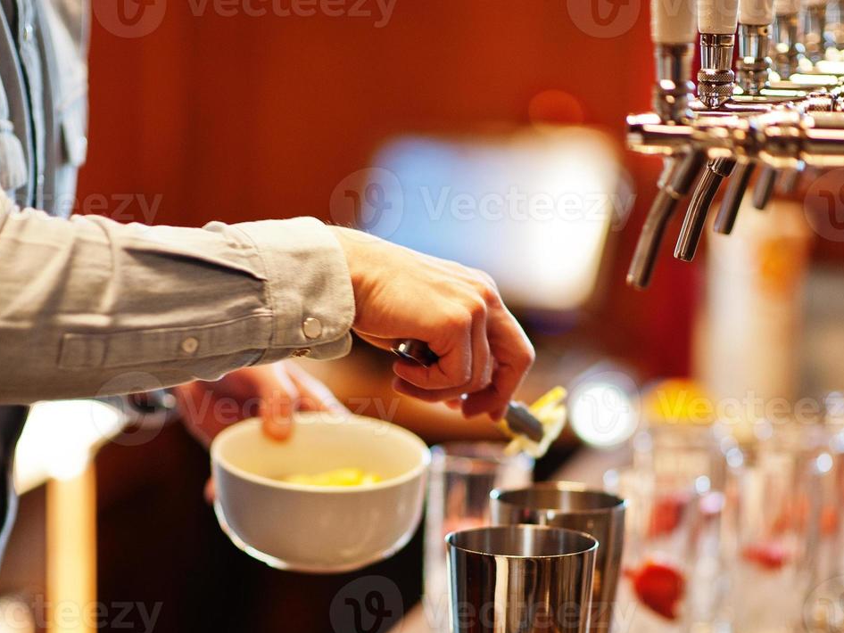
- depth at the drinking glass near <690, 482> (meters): 1.6
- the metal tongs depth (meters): 1.3
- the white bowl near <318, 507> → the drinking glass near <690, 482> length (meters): 0.3
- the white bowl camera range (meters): 1.3
